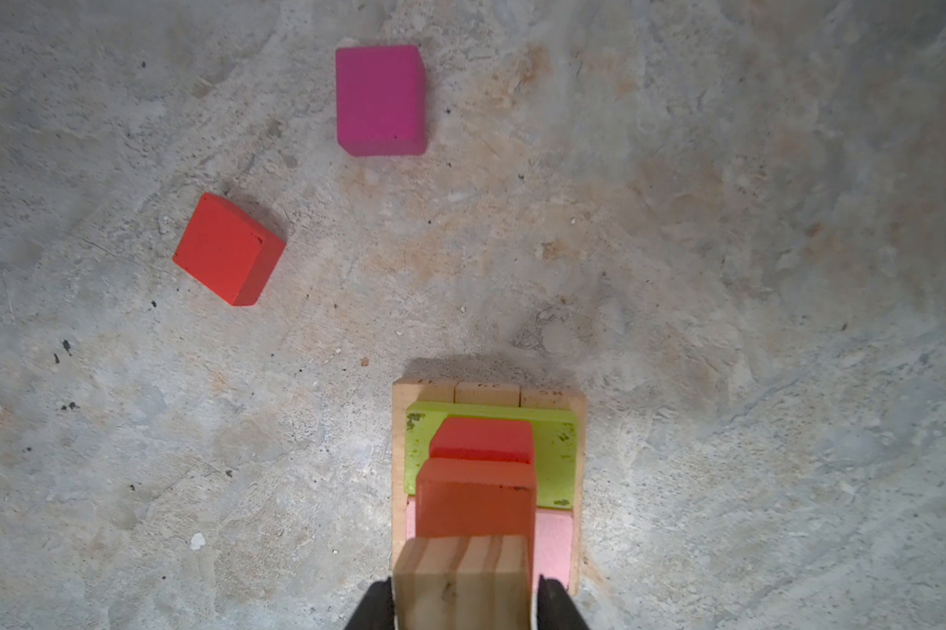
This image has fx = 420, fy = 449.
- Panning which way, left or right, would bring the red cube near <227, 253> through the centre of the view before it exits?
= left
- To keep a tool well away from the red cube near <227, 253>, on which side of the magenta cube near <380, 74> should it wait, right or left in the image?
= right
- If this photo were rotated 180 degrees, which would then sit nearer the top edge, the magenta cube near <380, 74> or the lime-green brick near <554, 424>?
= the lime-green brick
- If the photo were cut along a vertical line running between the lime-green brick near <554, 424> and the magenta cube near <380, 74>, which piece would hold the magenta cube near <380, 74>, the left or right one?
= left
